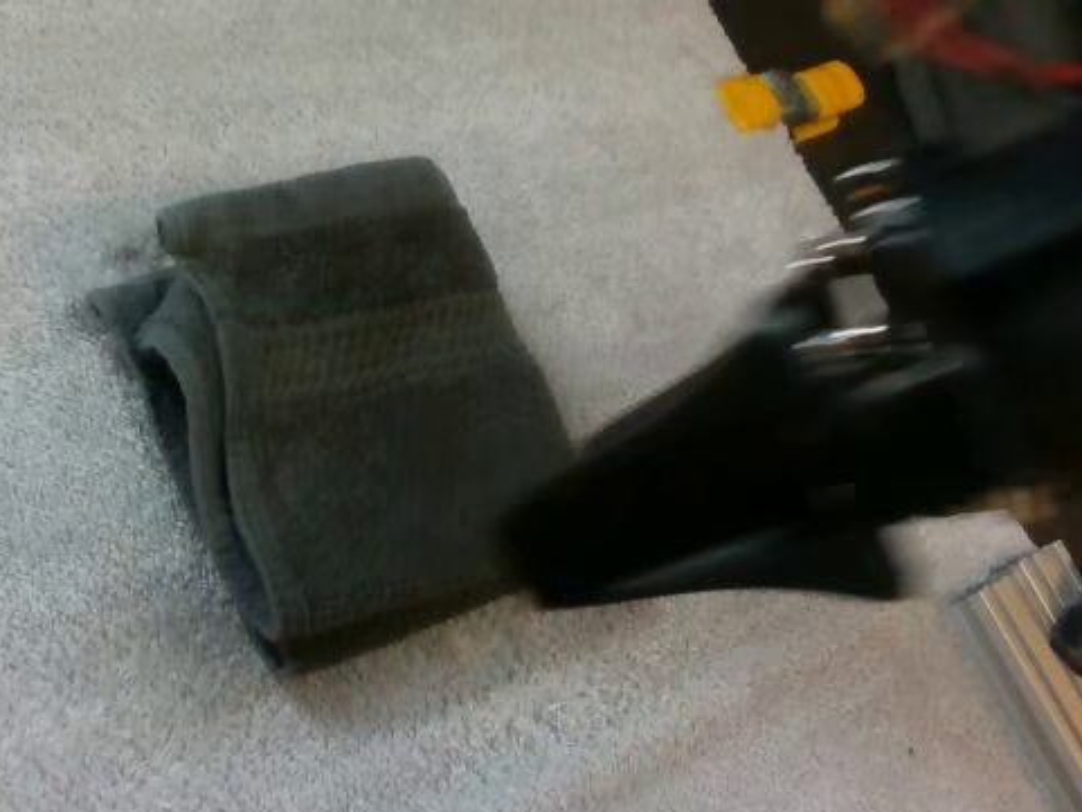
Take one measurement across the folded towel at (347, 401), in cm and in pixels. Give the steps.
True size: about 13.3 cm
Opposite edges: (246, 190), (450, 613)
Apparent size = sqrt((450 - 246)^2 + (613 - 190)^2) = 470 px
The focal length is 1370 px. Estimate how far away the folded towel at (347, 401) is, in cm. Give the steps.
Distance = focal length * true size / apparent size = 1370 * 13.3 / 470 = 38.8 cm
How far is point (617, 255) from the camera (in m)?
0.502
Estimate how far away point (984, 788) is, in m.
0.507
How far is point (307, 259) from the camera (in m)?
0.388
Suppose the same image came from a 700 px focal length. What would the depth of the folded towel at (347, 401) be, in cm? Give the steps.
Distance = focal length * true size / apparent size = 700 * 13.3 / 470 = 19.8 cm
